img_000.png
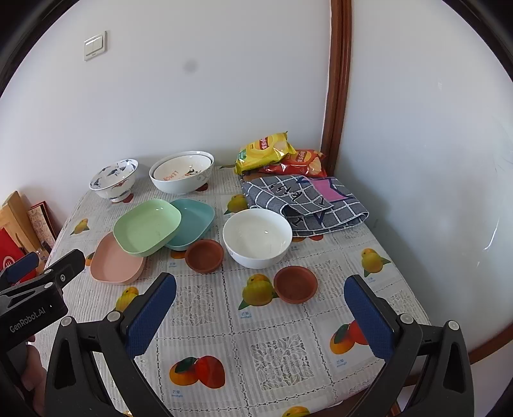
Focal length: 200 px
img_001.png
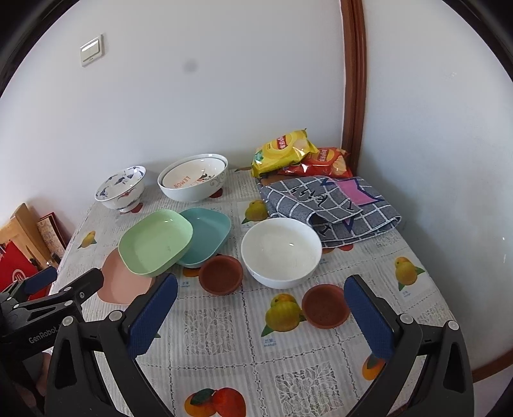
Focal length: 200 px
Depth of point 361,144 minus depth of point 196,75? 17 cm.
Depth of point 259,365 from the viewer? 21 cm.
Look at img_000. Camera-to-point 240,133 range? 63 cm.
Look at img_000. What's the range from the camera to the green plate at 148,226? 38 cm.
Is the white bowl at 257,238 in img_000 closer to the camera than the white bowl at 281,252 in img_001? Nope.
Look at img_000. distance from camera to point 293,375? 21 cm.
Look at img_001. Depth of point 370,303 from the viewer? 8 cm.
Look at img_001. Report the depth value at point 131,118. 45 cm.
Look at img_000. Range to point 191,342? 24 cm.
